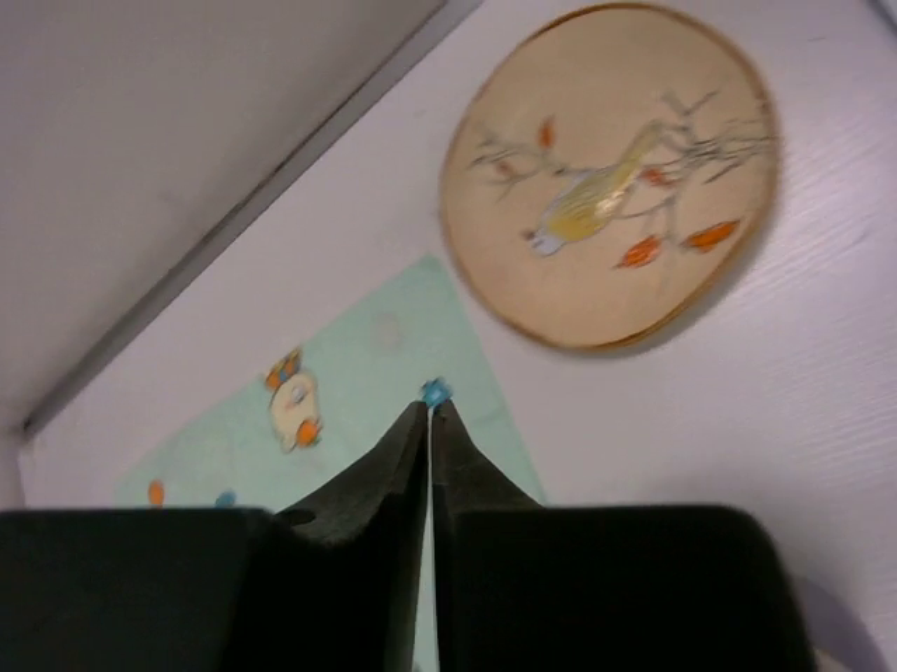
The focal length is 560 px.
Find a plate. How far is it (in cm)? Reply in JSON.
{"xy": [611, 167], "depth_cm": 33.2}
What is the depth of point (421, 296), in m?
0.421
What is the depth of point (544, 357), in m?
0.365
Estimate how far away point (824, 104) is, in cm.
28.2
